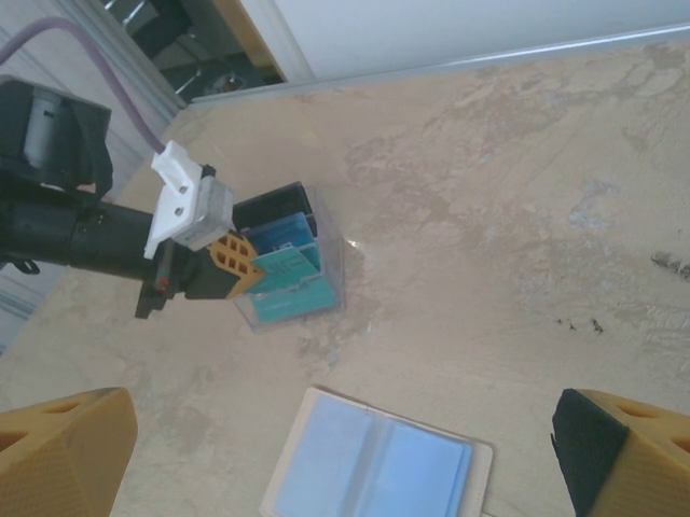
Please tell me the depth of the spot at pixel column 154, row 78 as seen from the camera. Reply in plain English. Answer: In camera coordinates, the spot at pixel column 154, row 78 has a depth of 32.6 in.
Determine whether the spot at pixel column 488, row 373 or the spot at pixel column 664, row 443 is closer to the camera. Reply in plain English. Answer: Between the spot at pixel column 488, row 373 and the spot at pixel column 664, row 443, the one closer to the camera is the spot at pixel column 664, row 443.
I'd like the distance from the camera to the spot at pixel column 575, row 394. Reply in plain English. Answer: The spot at pixel column 575, row 394 appears at a camera distance of 3.4 in.
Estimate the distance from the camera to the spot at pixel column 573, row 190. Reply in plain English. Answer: From the viewpoint of this photo, the spot at pixel column 573, row 190 is 15.1 in away.
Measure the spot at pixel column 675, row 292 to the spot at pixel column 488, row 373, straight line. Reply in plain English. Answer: Between the spot at pixel column 675, row 292 and the spot at pixel column 488, row 373, the distance is 5.7 in.
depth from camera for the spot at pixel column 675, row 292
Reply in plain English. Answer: The distance from the camera to the spot at pixel column 675, row 292 comes out to 12.0 in.
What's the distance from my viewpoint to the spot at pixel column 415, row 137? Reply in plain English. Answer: The spot at pixel column 415, row 137 is at a depth of 20.1 in.
